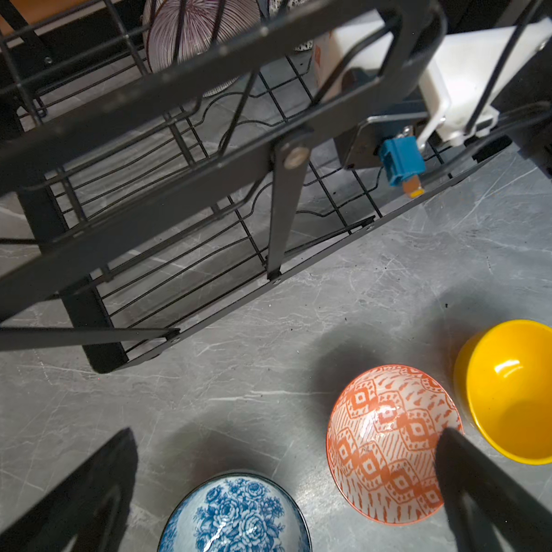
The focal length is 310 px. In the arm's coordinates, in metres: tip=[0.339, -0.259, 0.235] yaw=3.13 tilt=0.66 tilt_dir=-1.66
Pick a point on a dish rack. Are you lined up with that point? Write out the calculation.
Dish rack: at (184, 196)
Going straight down, the gripper lands at: (273, 370)
Error right in the picture ≈ -0.027 m
Error up in the picture ≈ 0.065 m
Picture right, in the arm's axes = (cos(yaw), sin(yaw)) = (cos(3.13), sin(3.13)) = (-1.000, 0.012)
Picture up, in the arm's axes = (-sin(yaw), cos(yaw)) = (-0.012, -1.000)
Move = error right × picture right + error up × picture up = -0.027 × (-1.000, 0.012) + 0.065 × (-0.012, -1.000) = (0.026, -0.065) m
New position = tip + move = (0.339, -0.259) + (0.026, -0.065) = (0.365, -0.324) m
Distance to move = √(0.026² + (-0.065)²) = 0.070 m
Lined up (within 0.02 m)? 0.070 ≥ 0.02, so no
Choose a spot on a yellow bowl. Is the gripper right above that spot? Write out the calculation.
Yellow bowl: at (518, 372)
Going straight down, the gripper lands at: (273, 370)
Error right in the picture ≈ 0.243 m
Error up in the picture ≈ -0.004 m
Picture right, in the arm's axes = (cos(yaw), sin(yaw)) = (cos(3.13), sin(3.13)) = (-1.000, 0.012)
Picture up, in the arm's axes = (-sin(yaw), cos(yaw)) = (-0.012, -1.000)
Move = error right × picture right + error up × picture up = 0.243 × (-1.000, 0.012) + (-0.004) × (-0.012, -1.000) = (-0.243, 0.007) m
New position = tip + move = (0.339, -0.259) + (-0.243, 0.007) = (0.096, -0.252) m
Distance to move = √((-0.243)² + 0.007²) = 0.243 m
Lined up (within 0.02 m)? 0.243 ≥ 0.02, so no
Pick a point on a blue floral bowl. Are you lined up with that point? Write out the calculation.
Blue floral bowl: at (239, 514)
Going straight down, the gripper lands at: (273, 370)
Error right in the picture ≈ -0.030 m
Error up in the picture ≈ -0.118 m
Picture right, in the arm's axes = (cos(yaw), sin(yaw)) = (cos(3.13), sin(3.13)) = (-1.000, 0.012)
Picture up, in the arm's axes = (-sin(yaw), cos(yaw)) = (-0.012, -1.000)
Move = error right × picture right + error up × picture up = -0.030 × (-1.000, 0.012) + (-0.118) × (-0.012, -1.000) = (0.031, 0.118) m
New position = tip + move = (0.339, -0.259) + (0.031, 0.118) = (0.370, -0.141) m
Distance to move = √(0.031² + 0.118²) = 0.122 m
Lined up (within 0.02 m)? 0.122 ≥ 0.02, so no
